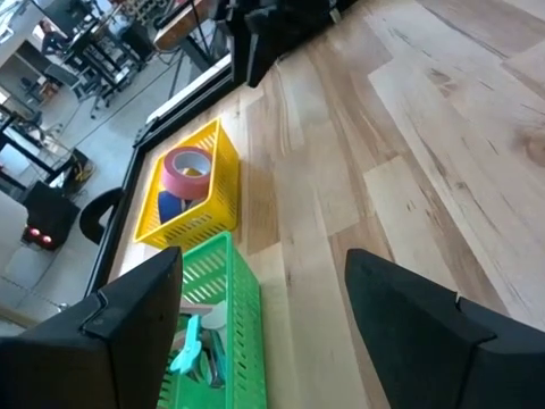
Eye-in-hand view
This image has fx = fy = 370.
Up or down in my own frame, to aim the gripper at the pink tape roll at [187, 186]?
down

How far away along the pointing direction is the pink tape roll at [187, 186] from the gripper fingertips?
approx. 10.7 inches

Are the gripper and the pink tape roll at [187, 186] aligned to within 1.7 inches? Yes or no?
no

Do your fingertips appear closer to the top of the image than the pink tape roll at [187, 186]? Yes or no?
no

